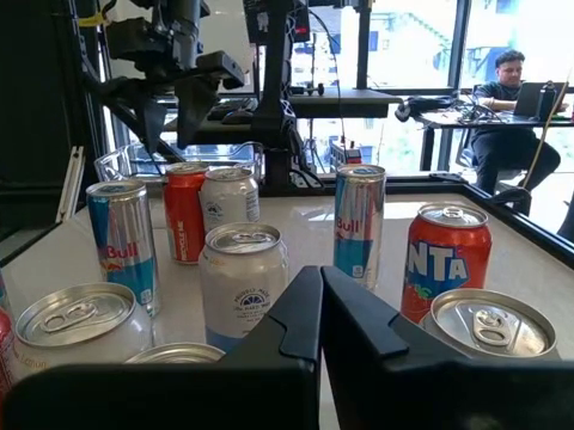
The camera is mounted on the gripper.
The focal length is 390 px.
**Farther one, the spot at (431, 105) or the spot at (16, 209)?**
the spot at (431, 105)

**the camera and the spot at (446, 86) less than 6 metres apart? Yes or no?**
yes

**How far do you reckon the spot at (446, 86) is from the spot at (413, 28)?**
Looks like 0.54 metres.

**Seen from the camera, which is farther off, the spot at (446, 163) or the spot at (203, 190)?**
Looks like the spot at (446, 163).

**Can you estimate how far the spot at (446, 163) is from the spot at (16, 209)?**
About 2.61 metres apart.

